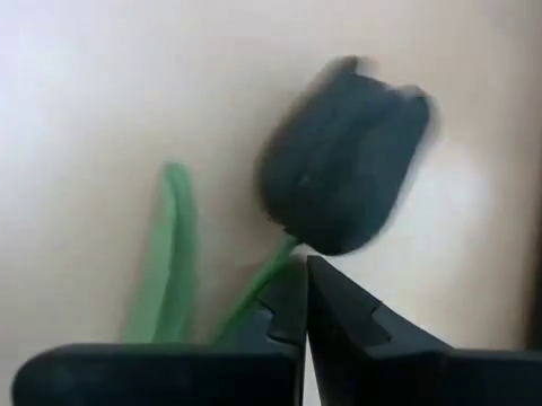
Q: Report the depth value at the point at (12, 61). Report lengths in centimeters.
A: 8.4 cm
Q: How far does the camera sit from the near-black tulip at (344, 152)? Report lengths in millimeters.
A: 95 mm
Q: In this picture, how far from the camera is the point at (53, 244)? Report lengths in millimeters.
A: 89 mm
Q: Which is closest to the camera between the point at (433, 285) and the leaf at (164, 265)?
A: the leaf at (164, 265)
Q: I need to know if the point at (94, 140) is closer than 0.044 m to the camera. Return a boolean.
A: false
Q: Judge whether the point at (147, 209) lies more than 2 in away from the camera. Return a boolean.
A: true
